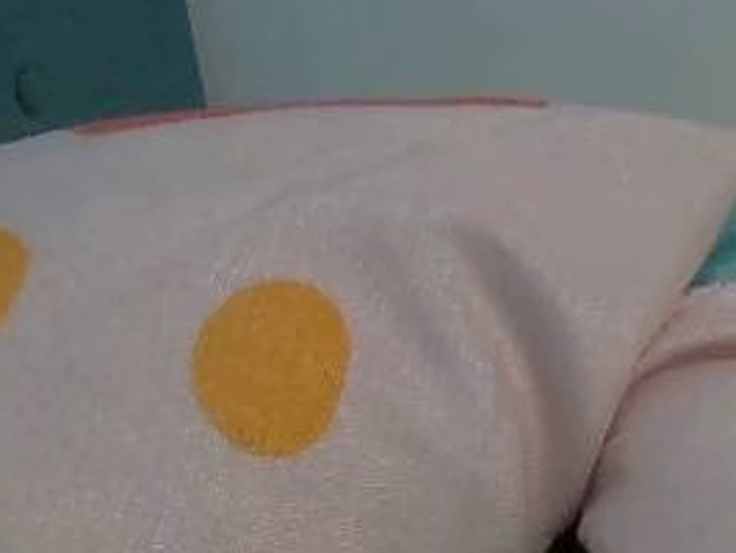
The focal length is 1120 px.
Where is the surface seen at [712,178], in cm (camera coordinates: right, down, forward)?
(3.5, -1.0, 11.3)

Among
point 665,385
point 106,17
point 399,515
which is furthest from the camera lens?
point 106,17

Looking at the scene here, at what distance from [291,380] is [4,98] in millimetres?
565

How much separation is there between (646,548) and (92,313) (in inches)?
1.70

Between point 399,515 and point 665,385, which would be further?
point 665,385

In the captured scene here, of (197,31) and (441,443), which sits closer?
(441,443)

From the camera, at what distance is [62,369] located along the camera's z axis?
0.244 ft

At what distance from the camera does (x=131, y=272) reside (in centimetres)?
8.1

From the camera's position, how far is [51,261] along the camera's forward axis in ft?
0.267

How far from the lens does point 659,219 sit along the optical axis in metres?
0.105

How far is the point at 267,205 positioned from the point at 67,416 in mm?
25

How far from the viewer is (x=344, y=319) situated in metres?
0.083

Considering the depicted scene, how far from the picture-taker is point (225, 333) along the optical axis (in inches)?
3.10

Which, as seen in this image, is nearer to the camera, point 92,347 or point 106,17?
point 92,347

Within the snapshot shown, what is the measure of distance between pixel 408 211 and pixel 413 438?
0.021 metres

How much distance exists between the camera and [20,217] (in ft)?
0.282

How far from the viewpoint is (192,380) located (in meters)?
0.076

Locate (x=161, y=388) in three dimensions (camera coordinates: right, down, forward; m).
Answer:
(-0.013, 0.007, 0.075)

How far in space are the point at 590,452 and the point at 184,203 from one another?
0.037m

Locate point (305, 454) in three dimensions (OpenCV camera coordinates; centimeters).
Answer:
(-0.4, 1.2, 7.5)

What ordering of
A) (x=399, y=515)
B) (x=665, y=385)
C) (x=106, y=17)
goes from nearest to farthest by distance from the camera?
(x=399, y=515), (x=665, y=385), (x=106, y=17)

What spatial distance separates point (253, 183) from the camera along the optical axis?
0.092 m

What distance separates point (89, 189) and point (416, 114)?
3.4cm
